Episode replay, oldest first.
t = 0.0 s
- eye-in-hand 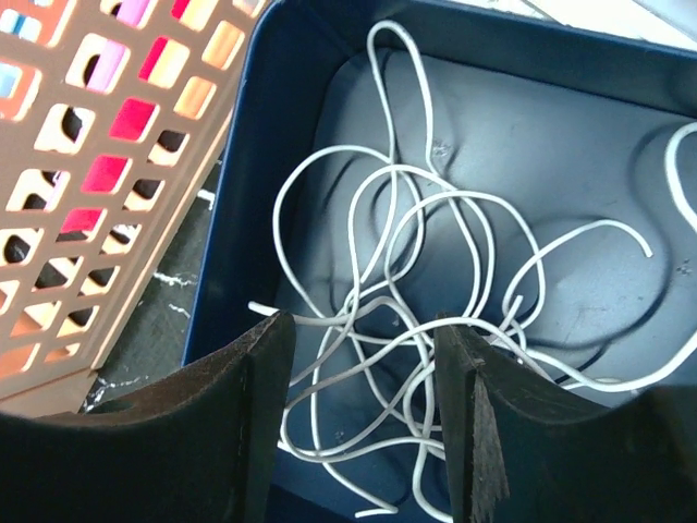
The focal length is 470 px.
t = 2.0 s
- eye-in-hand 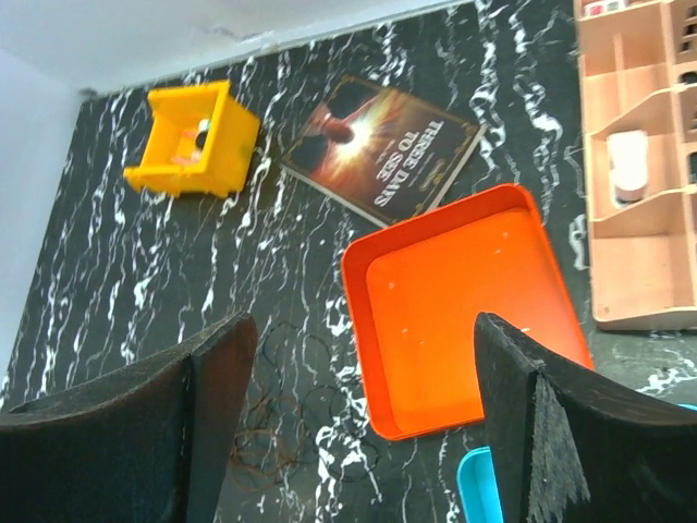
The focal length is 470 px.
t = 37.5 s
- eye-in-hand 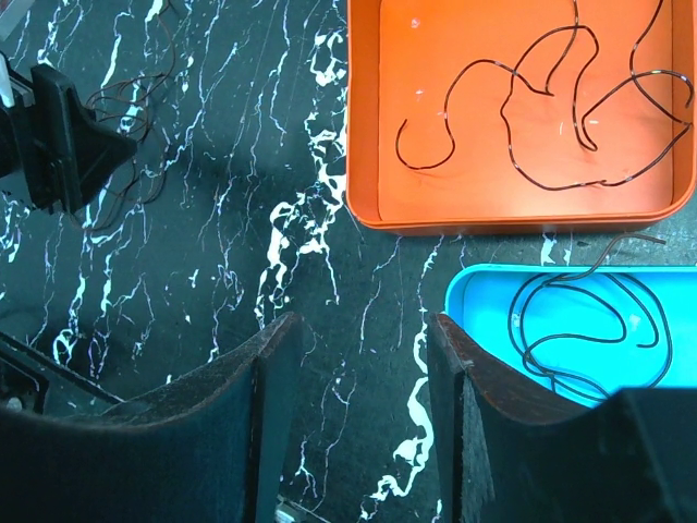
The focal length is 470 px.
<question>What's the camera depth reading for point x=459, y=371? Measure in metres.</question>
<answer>About 0.090 m.</answer>
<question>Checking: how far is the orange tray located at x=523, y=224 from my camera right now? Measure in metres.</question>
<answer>About 0.248 m.</answer>
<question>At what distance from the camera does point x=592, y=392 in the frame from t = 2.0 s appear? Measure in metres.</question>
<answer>About 0.077 m.</answer>
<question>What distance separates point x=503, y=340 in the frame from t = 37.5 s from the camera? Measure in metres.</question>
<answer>About 0.296 m.</answer>
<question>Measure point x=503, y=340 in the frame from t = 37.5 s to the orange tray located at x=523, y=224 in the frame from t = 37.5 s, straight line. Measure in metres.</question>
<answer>About 0.086 m.</answer>
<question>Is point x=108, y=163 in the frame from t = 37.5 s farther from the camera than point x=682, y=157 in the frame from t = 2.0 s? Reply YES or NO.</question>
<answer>YES.</answer>
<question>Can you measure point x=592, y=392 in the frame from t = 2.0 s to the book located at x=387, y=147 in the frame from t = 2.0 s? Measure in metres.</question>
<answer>About 0.471 m.</answer>
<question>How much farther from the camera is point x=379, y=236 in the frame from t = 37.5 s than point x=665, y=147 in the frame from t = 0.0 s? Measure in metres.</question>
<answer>0.194 m.</answer>
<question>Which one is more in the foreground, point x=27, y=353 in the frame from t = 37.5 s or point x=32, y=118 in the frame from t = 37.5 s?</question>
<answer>Point x=32, y=118 in the frame from t = 37.5 s.</answer>
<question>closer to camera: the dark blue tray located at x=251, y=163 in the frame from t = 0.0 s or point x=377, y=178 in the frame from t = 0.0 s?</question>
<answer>The dark blue tray located at x=251, y=163 in the frame from t = 0.0 s.</answer>
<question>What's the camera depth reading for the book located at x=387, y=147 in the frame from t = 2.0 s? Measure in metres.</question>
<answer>About 0.524 m.</answer>
